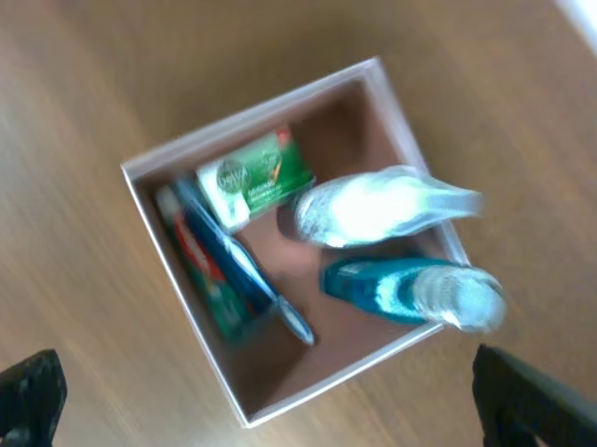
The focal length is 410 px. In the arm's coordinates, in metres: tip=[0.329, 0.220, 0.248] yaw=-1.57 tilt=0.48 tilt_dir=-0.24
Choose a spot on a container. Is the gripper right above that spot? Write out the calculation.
Container: pixel (341, 112)
Spot straight below the gripper: (224, 276)
Error right in the image ≈ 0.101 m
Error up in the image ≈ 0.143 m
Image right, in the arm's axes = (cos(yaw), sin(yaw)) = (cos(-1.57), sin(-1.57)) = (0.001, -1.000)
Image up, in the arm's axes = (-sin(yaw), cos(yaw)) = (1.000, 0.001)
Move = error right × image right + error up × image up = 0.101 × (0.001, -1.000) + 0.143 × (1.000, 0.001) = (0.143, -0.101) m
New position = tip + move = (0.329, 0.220) + (0.143, -0.101) = (0.472, 0.119) m
Length of the move = √(0.143² + (-0.101)²) = 0.175 m
Lined up (within 0.02 m)? 0.175 ≥ 0.02, so no
